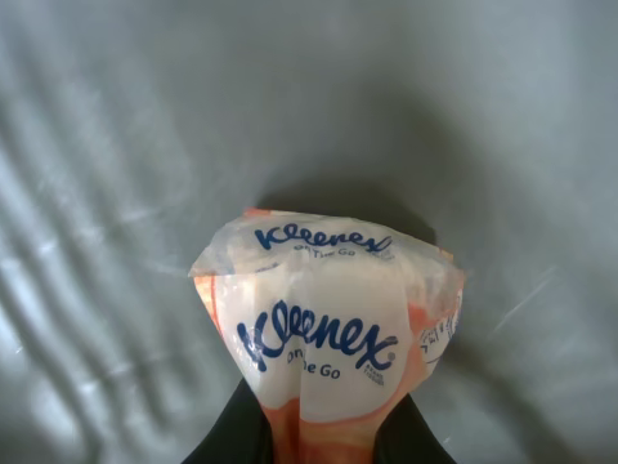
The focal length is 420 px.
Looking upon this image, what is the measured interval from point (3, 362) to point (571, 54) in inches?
5.94

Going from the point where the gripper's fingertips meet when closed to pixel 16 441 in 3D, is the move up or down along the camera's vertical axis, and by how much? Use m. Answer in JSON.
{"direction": "down", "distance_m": 0.023}

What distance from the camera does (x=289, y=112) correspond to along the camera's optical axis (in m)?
0.088

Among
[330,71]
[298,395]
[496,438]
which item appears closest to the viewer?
[298,395]

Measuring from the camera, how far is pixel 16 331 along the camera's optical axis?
109mm

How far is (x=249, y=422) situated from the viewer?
65 millimetres

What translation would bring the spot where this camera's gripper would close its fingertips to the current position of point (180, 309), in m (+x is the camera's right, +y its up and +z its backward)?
(-0.033, 0.015, -0.007)

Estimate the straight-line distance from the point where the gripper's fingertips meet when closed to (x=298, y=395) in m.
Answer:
0.034

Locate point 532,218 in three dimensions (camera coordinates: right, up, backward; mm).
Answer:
(48, 3, -88)

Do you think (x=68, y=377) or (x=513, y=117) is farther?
(x=68, y=377)

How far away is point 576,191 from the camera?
8.6 cm

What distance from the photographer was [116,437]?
0.115 meters

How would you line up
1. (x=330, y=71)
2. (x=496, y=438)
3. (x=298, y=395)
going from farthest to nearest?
(x=496, y=438), (x=330, y=71), (x=298, y=395)

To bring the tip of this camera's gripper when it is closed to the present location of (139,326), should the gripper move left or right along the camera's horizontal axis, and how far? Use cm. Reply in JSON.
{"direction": "left", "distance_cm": 4.4}

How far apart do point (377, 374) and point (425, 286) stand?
1.7 centimetres

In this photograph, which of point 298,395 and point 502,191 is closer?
point 298,395

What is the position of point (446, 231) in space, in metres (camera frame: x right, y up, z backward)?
(0.030, 0.000, -0.092)

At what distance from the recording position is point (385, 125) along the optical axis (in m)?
0.086

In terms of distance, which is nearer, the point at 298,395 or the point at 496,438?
the point at 298,395

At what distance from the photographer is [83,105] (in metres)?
0.091

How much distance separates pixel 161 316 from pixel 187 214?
27 millimetres

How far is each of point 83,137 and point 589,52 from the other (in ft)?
0.346

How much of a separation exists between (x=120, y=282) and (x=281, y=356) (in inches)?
2.24

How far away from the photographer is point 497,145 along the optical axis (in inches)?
3.32

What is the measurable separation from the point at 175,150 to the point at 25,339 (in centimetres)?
6.6

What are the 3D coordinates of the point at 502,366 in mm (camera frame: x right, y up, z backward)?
(48, -33, -101)

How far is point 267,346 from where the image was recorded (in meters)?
0.064
